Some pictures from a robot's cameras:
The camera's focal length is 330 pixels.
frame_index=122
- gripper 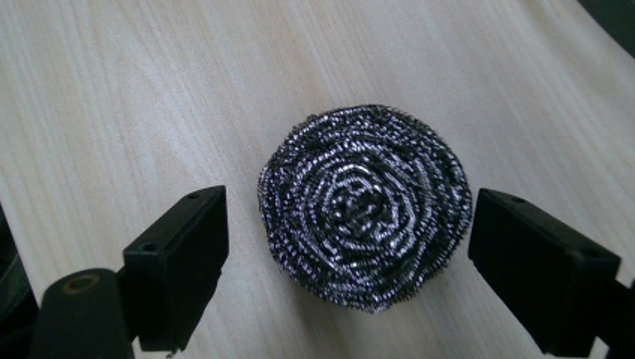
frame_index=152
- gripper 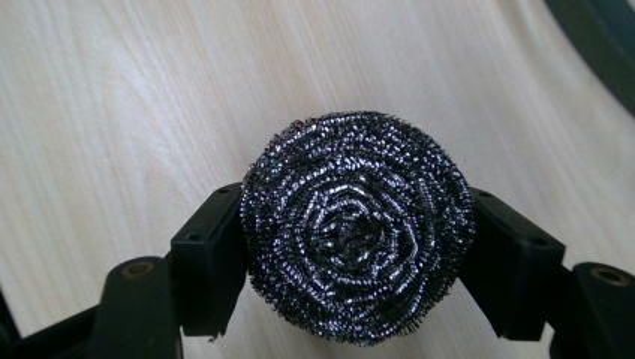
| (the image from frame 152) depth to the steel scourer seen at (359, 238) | 0.072 meters. |
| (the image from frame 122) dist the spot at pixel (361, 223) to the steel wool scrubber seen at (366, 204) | 0.005 meters. |
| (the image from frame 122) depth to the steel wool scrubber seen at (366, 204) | 0.086 meters. |
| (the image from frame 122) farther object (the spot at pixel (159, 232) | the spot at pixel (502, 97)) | The spot at pixel (502, 97). |
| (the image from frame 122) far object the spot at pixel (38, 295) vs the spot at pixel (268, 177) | The spot at pixel (38, 295). |
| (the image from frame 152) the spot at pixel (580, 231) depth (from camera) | 0.127 meters. |
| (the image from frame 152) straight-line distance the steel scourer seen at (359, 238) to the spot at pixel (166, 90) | 0.096 meters. |
